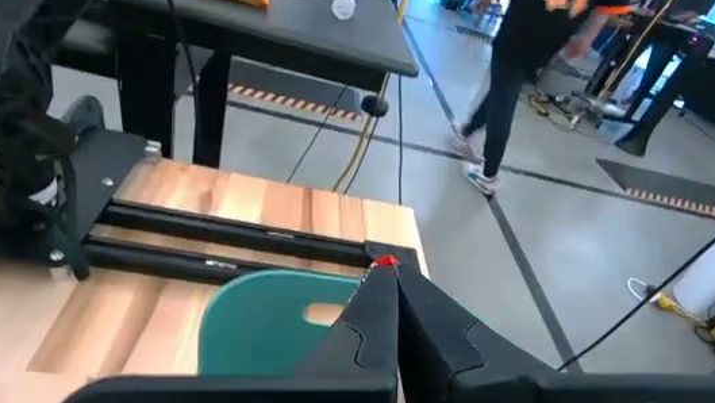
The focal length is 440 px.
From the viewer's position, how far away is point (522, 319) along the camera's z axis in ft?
5.614

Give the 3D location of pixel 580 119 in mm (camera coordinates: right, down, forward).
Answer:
(2002, -734, 3915)

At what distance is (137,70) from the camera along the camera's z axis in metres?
0.618

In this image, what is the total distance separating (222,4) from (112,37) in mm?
159

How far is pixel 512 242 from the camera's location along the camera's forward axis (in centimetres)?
211.9

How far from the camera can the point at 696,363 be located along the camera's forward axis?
177.0 centimetres

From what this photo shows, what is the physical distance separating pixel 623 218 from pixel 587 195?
0.816ft

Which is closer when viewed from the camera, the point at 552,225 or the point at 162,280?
the point at 162,280

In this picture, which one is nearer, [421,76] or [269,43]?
[269,43]

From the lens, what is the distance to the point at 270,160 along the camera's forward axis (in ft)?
6.970

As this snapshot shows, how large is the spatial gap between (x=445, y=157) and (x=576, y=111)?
2.045m

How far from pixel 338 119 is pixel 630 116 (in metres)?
2.848

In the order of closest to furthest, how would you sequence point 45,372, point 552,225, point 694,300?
point 45,372, point 694,300, point 552,225

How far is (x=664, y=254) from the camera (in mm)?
2429

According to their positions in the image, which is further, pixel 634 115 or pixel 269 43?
pixel 634 115

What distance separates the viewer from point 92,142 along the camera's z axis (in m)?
0.477

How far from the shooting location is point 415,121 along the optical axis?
2977mm

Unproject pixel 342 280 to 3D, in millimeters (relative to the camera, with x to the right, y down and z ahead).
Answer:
(-10, 52, 288)

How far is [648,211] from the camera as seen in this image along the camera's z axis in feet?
9.290

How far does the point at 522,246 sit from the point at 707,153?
11.266 feet

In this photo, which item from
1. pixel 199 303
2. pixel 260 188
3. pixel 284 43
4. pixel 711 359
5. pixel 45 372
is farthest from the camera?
pixel 711 359

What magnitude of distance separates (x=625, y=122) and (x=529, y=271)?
109.40 inches

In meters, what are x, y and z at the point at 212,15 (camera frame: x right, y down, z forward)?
(-0.188, -0.242, 0.569)
